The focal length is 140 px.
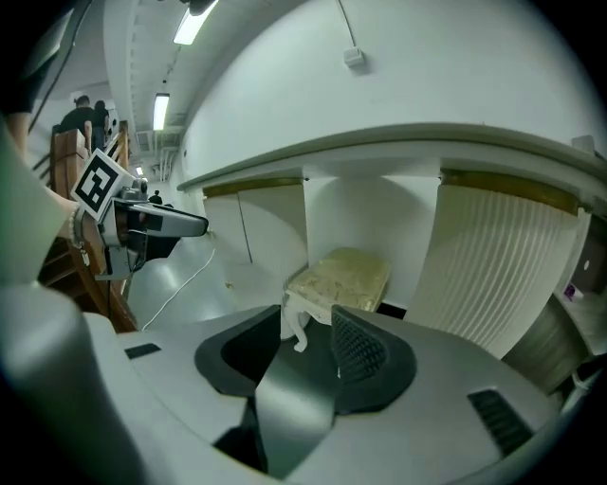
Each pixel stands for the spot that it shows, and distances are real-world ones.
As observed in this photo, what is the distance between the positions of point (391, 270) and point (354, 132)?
706mm

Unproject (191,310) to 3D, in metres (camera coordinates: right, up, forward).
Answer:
(-0.787, -0.485, 0.779)

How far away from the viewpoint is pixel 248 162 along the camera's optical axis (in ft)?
0.717

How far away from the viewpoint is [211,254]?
1.593 metres

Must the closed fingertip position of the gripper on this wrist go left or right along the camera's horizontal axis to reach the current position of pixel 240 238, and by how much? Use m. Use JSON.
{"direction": "left", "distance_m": 0.189}

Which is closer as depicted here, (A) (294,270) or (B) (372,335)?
(B) (372,335)

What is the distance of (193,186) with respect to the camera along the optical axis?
0.316 metres

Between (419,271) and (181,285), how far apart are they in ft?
5.683

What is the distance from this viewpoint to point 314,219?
836 millimetres

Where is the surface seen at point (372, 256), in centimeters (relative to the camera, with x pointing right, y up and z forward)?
(34.3, -8.2, 69.0)

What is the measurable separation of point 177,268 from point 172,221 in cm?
178.1

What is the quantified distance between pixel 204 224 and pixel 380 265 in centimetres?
57.5

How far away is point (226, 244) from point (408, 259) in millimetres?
756

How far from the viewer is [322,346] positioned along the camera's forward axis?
59.4 centimetres

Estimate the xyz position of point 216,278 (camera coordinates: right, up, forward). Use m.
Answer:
(-0.780, -0.335, 1.129)

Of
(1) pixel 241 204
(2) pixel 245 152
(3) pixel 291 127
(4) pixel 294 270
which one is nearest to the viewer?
(1) pixel 241 204

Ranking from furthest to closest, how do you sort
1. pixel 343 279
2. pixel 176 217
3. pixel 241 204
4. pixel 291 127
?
pixel 291 127, pixel 343 279, pixel 241 204, pixel 176 217

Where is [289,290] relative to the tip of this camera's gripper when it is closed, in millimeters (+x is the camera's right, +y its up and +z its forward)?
(-42, -107, 335)

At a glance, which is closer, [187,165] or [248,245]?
[248,245]

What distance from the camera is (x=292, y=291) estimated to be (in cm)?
43.7

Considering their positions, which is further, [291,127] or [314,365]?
[291,127]

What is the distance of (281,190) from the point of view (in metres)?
0.425

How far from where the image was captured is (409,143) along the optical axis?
0.107m

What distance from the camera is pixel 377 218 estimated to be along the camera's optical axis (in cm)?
62.0

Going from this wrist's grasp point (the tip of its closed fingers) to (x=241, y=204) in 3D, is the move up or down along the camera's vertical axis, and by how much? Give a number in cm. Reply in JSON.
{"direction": "up", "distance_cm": 15.2}

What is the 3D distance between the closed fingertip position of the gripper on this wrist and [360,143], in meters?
0.173

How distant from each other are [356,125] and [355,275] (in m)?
0.660
